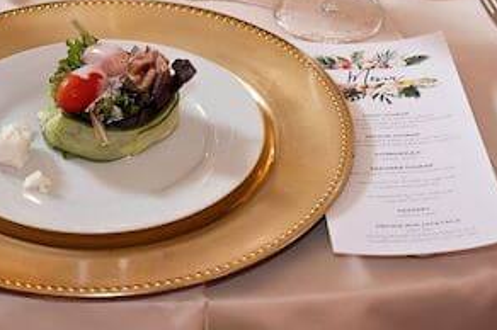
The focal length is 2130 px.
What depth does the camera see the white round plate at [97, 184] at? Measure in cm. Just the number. 136.6
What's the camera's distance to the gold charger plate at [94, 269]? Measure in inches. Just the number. 51.5
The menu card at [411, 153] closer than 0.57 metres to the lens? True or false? false
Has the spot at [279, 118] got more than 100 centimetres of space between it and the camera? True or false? true
